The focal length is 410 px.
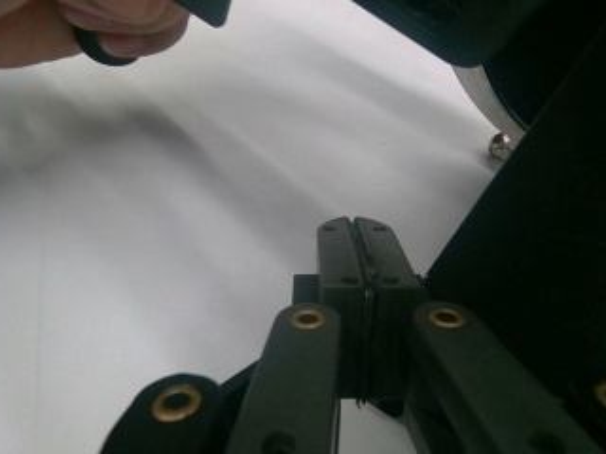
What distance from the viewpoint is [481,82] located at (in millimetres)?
123

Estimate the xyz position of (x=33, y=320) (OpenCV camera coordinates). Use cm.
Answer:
(-8.6, 3.0, 13.3)

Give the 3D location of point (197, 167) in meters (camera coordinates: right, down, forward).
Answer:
(-0.044, -0.025, 0.173)

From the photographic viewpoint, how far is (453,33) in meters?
0.094

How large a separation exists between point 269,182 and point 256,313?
2.24 inches

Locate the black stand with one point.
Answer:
(601, 248)

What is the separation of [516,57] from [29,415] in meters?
0.171

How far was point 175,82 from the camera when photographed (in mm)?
213

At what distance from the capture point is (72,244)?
5.95 inches

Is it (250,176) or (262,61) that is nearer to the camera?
(250,176)

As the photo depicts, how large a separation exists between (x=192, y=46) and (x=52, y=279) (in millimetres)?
153

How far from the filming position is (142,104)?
0.662 feet

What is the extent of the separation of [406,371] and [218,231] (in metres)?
0.095

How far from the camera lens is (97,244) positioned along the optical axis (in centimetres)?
15.1

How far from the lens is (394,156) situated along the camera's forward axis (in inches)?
6.70

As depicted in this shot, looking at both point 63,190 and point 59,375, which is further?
point 63,190

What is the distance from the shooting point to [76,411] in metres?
0.115

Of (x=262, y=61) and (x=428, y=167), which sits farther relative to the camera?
(x=262, y=61)
